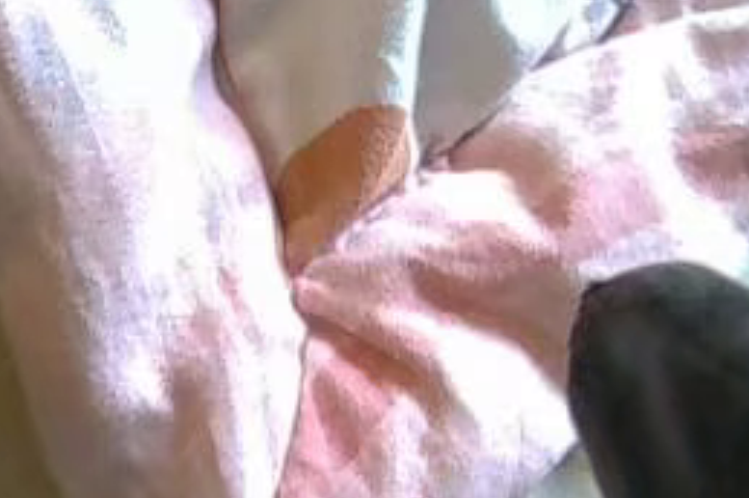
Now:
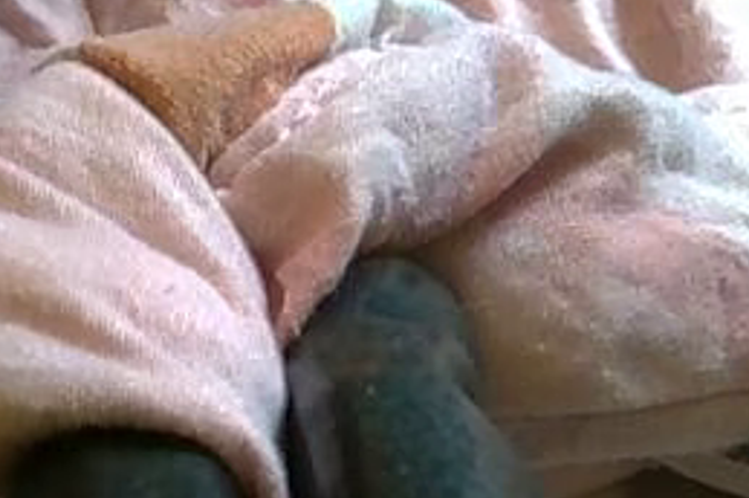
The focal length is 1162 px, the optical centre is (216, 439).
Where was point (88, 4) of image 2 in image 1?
out of view
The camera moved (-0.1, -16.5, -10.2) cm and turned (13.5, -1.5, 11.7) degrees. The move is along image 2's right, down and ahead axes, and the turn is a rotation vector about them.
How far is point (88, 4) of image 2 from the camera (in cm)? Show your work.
Match in image 1: out of view, so can't triangulate
Depth by eye ≈ 45.6 cm
